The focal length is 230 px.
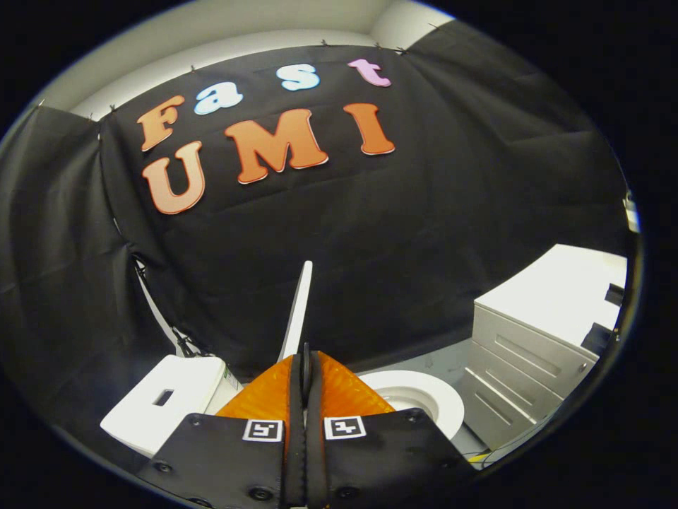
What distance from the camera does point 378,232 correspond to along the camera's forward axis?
1.06 metres

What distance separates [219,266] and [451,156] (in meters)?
1.35

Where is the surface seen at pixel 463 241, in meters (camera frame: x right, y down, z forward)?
(0.680, -0.086, 1.130)

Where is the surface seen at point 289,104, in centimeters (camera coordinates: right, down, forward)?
(-19.9, -82.7, 87.3)

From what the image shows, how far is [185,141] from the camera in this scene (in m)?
0.82

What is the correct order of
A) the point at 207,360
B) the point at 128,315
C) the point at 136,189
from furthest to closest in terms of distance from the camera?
the point at 136,189 > the point at 128,315 > the point at 207,360

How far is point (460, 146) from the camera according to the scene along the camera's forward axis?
1.03 m

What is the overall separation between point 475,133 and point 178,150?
164.0 centimetres

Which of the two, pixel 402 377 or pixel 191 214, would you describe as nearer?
pixel 402 377

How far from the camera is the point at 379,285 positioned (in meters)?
1.11

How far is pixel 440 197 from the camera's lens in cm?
106.9

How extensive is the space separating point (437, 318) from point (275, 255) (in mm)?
967

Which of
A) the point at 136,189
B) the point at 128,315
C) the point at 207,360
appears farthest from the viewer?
the point at 136,189

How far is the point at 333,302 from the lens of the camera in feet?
3.60

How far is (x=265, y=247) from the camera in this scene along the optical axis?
3.269ft

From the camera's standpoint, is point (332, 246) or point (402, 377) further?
point (332, 246)

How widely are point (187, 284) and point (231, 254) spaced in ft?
1.12

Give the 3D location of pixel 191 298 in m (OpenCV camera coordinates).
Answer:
(-0.780, 0.269, 1.037)

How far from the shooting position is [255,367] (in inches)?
44.94

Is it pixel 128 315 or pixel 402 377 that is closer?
pixel 402 377

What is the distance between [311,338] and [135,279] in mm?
1022

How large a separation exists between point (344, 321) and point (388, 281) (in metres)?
0.32

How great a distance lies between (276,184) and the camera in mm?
946
